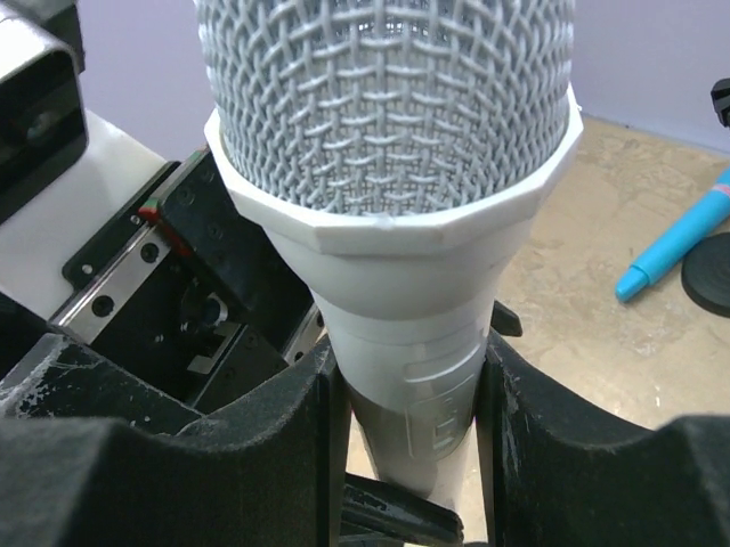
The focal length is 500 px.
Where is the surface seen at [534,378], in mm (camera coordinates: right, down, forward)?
(34, 21, 95)

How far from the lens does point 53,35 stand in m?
0.12

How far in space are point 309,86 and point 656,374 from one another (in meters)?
0.51

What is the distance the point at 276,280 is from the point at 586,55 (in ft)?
2.35

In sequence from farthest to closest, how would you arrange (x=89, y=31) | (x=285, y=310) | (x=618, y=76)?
(x=618, y=76)
(x=89, y=31)
(x=285, y=310)

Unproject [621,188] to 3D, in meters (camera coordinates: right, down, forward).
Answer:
(0.340, -0.113, 0.625)

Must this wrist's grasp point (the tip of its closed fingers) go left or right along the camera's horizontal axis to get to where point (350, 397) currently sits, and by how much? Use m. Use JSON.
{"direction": "left", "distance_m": 0.018}

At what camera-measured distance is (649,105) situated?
26.10 inches

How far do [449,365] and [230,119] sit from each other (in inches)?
2.21

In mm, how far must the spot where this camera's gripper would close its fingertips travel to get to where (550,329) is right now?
437

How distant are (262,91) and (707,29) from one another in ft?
2.21

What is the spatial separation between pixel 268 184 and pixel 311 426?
43mm

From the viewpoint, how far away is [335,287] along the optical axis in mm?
72

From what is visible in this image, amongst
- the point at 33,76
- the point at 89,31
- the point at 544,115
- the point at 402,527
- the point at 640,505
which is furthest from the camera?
the point at 89,31

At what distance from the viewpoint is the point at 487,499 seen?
4.36 inches

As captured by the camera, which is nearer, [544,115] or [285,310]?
[544,115]

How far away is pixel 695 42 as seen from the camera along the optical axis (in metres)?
0.55

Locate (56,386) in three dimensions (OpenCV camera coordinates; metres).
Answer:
(-0.069, 0.026, 0.118)

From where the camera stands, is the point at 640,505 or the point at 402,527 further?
the point at 402,527

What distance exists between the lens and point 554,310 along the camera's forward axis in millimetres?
551

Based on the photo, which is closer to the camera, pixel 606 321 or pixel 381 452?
pixel 381 452

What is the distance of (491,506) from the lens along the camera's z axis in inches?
4.17

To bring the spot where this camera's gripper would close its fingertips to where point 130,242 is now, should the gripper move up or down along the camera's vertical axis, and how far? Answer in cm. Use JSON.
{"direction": "up", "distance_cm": 2.7}

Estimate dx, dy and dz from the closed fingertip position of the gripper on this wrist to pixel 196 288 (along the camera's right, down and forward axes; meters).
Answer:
(-0.069, -0.013, 0.020)

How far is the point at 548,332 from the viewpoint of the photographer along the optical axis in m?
0.54

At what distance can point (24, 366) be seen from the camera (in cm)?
11.9

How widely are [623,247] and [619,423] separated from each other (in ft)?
1.86
